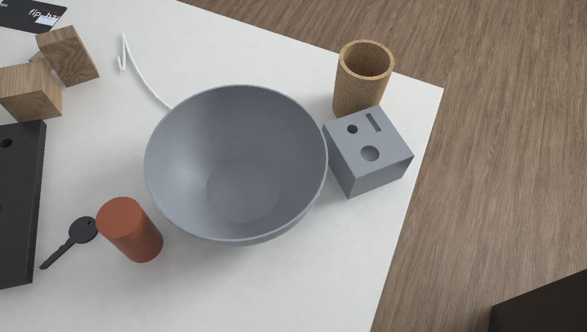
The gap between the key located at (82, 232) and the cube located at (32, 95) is 129 mm.
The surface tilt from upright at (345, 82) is 1°.
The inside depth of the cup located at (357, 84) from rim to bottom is 71 mm.
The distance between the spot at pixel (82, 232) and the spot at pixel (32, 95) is 151 mm.
